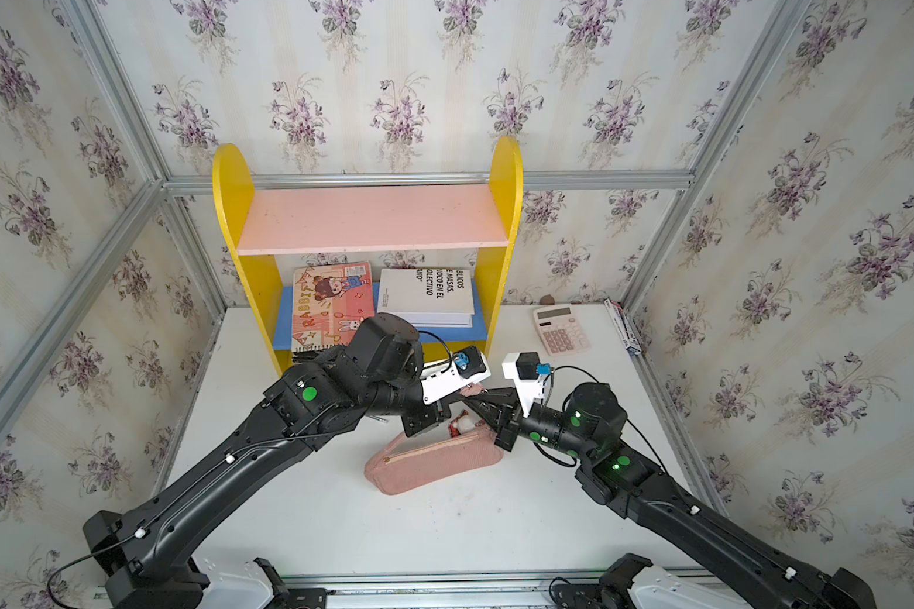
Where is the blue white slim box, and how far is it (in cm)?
(622, 321), 120.0 cm
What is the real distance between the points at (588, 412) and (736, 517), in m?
0.647
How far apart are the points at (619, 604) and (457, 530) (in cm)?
29.6
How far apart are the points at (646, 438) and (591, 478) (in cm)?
10.6
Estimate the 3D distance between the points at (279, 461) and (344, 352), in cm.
13.2
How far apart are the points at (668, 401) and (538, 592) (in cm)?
61.2
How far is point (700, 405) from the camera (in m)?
1.008
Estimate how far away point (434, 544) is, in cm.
84.1
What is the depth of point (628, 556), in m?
0.699
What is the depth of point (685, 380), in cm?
105.1
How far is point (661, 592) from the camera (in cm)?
59.7
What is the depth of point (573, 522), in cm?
85.4
